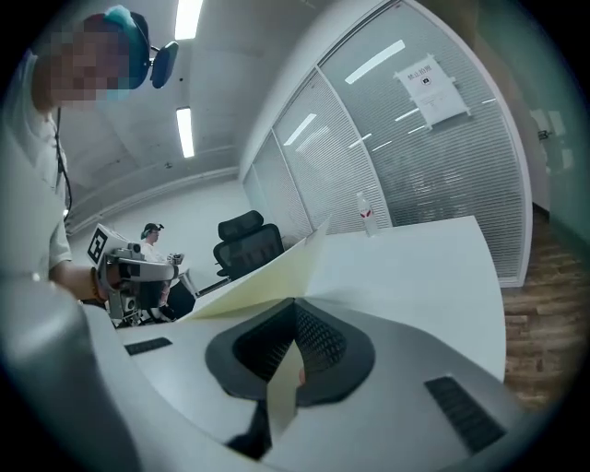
Measured from the camera, the spot at pixel column 331, row 190 is 1.4 m away.
The spot at pixel column 202, row 230 sits 3.0 m from the camera.
Of the spot at pixel column 253, row 159 and the spot at pixel column 335, row 265, nearest the camera position is the spot at pixel column 335, row 265.
From the lens, the spot at pixel column 271, row 215 is about 2.8 m away.
Straight-line distance, the spot at pixel column 331, row 190 to the spot at pixel column 210, row 253: 3.1 m.
Between the spot at pixel column 414, row 256 and the spot at pixel column 210, row 253, the one lying at greater depth is the spot at pixel column 210, row 253.
